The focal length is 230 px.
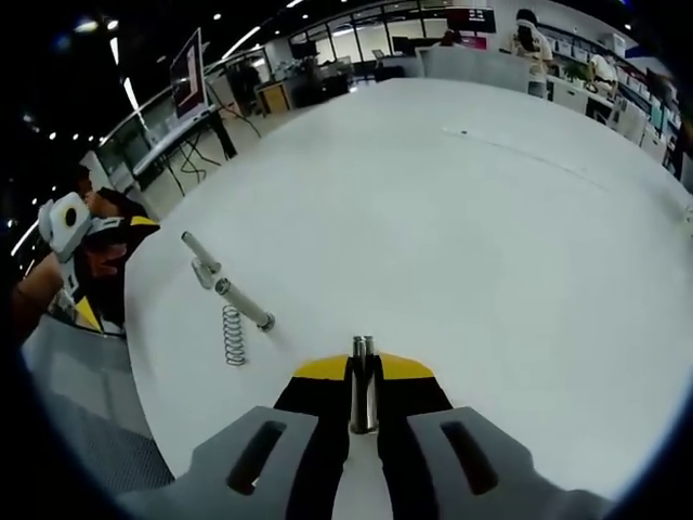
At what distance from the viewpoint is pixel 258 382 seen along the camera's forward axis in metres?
0.138

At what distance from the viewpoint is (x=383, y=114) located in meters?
0.431

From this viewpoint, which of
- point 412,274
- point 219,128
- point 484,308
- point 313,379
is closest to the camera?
point 313,379

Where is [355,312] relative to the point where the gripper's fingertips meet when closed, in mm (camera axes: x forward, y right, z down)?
(34, -3, -24)

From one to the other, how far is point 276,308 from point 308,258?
54 millimetres

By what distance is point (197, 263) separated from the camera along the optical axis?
0.235m

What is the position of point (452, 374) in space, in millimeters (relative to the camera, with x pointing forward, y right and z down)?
(116, 58, 70)

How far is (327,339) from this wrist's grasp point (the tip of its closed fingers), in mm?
35

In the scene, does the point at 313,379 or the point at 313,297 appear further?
the point at 313,297

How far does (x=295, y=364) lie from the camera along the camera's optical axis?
5.64 inches

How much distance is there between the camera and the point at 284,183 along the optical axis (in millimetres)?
312

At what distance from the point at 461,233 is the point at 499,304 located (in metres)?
0.072

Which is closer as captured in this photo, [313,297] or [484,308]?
[484,308]

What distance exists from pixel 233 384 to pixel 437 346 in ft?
0.501

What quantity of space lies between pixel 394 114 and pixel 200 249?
0.444 m

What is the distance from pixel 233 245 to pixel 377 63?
4.832 m

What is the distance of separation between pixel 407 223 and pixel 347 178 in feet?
0.384

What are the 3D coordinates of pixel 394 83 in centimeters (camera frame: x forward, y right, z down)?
(69.4, 15.5, -67.7)

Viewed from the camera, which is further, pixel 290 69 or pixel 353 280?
pixel 290 69

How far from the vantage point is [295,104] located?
3.550 m

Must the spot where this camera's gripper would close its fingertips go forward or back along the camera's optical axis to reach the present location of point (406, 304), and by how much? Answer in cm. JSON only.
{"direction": "forward", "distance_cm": 2.8}

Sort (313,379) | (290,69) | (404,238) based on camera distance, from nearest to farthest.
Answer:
1. (313,379)
2. (404,238)
3. (290,69)

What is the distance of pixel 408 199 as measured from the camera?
22.4 centimetres

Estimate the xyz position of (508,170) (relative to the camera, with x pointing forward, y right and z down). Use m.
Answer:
(0.224, 0.191, -0.109)

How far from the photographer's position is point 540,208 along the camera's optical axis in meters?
0.176

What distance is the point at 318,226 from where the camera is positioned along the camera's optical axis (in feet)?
0.749

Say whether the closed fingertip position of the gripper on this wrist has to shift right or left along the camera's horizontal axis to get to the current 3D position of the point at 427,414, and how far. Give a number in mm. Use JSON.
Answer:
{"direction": "right", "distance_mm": 18}
